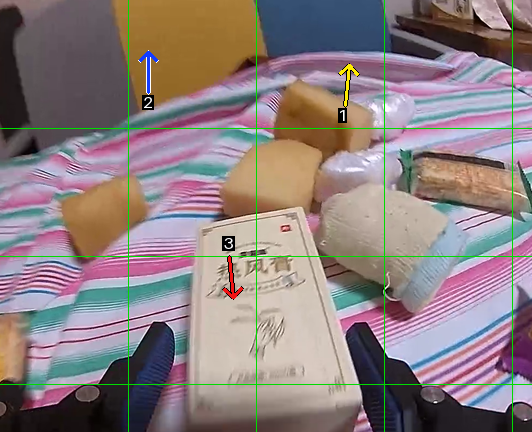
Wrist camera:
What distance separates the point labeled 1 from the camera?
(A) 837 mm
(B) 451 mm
B
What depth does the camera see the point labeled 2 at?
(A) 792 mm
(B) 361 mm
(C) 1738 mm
A
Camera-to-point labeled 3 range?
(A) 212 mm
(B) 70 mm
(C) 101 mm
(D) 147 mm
C
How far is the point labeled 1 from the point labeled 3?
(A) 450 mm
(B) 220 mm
A
